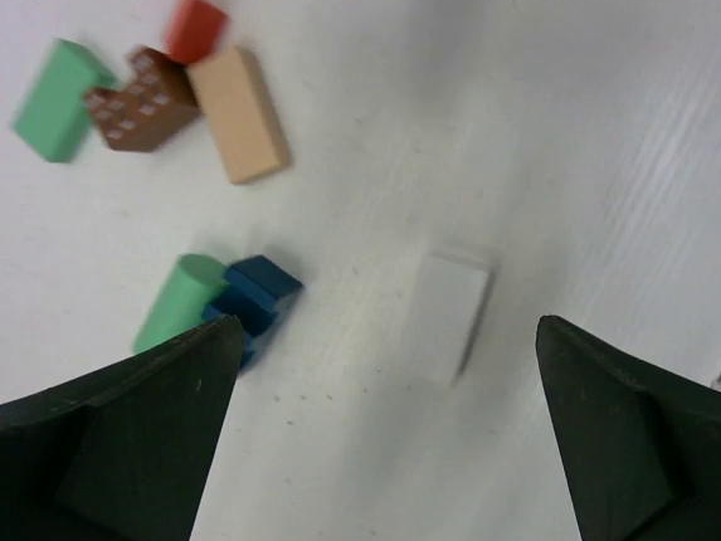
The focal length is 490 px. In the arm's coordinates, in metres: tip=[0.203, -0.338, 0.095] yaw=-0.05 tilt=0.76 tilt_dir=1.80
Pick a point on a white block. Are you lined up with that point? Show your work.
White block: at (448, 296)
Spot straight below the gripper: (443, 293)
Error right in the image ≈ 0.002 m
Error up in the image ≈ -0.002 m
Image right, in the arm's axes = (cos(yaw), sin(yaw)) = (cos(-0.05), sin(-0.05)) = (0.999, -0.050)
Image up, in the arm's axes = (-sin(yaw), cos(yaw)) = (0.050, 0.999)
Move = error right × image right + error up × image up = 0.002 × (0.999, -0.050) + (-0.002) × (0.050, 0.999) = (0.002, -0.002) m
Target = tip + move = (0.203, -0.338) + (0.002, -0.002) = (0.205, -0.340) m
Distance to move = √(0.002² + (-0.002)²) = 0.003 m
Lined up (within 0.02 m)? 0.003 < 0.02, so yes
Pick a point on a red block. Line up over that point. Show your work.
Red block: at (196, 24)
Spot straight below the gripper: (443, 293)
Error right in the image ≈ -0.114 m
Error up in the image ≈ 0.127 m
Image right, in the arm's axes = (cos(yaw), sin(yaw)) = (cos(-0.05), sin(-0.05)) = (0.999, -0.050)
Image up, in the arm's axes = (-sin(yaw), cos(yaw)) = (0.050, 0.999)
Move = error right × image right + error up × image up = -0.114 × (0.999, -0.050) + 0.127 × (0.050, 0.999) = (-0.108, 0.133) m
Target = tip + move = (0.203, -0.338) + (-0.108, 0.133) = (0.095, -0.205) m
Distance to move = √((-0.108)² + 0.133²) = 0.171 m
Lined up before the move (within 0.02 m)? 0.171 ≥ 0.02, so no
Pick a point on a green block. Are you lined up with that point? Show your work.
Green block: at (52, 122)
Spot straight below the gripper: (443, 293)
Error right in the image ≈ -0.211 m
Error up in the image ≈ 0.088 m
Image right, in the arm's axes = (cos(yaw), sin(yaw)) = (cos(-0.05), sin(-0.05)) = (0.999, -0.050)
Image up, in the arm's axes = (-sin(yaw), cos(yaw)) = (0.050, 0.999)
Move = error right × image right + error up × image up = -0.211 × (0.999, -0.050) + 0.088 × (0.050, 0.999) = (-0.206, 0.098) m
Target = tip + move = (0.203, -0.338) + (-0.206, 0.098) = (-0.003, -0.240) m
Distance to move = √((-0.206)² + 0.098²) = 0.228 m
Lined up (within 0.02 m)? 0.228 ≥ 0.02, so no
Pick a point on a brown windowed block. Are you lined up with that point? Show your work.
Brown windowed block: at (139, 116)
Spot straight below the gripper: (443, 293)
Error right in the image ≈ -0.141 m
Error up in the image ≈ 0.085 m
Image right, in the arm's axes = (cos(yaw), sin(yaw)) = (cos(-0.05), sin(-0.05)) = (0.999, -0.050)
Image up, in the arm's axes = (-sin(yaw), cos(yaw)) = (0.050, 0.999)
Move = error right × image right + error up × image up = -0.141 × (0.999, -0.050) + 0.085 × (0.050, 0.999) = (-0.137, 0.092) m
Target = tip + move = (0.203, -0.338) + (-0.137, 0.092) = (0.066, -0.246) m
Distance to move = √((-0.137)² + 0.092²) = 0.165 m
Lined up (within 0.02 m)? 0.165 ≥ 0.02, so no
